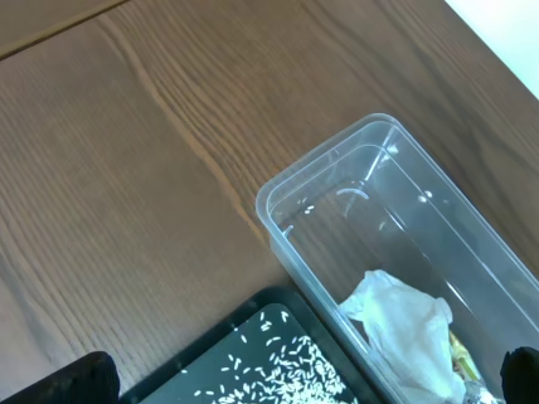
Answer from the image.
<question>If the gripper moves 30 cm in the direction it points, is it still short of the white tissue, or not?</question>
<answer>No.</answer>
<question>What is the lateral distance, with direction, from the gripper tips to the white tissue?</question>
<answer>Right: 8.3 cm.</answer>
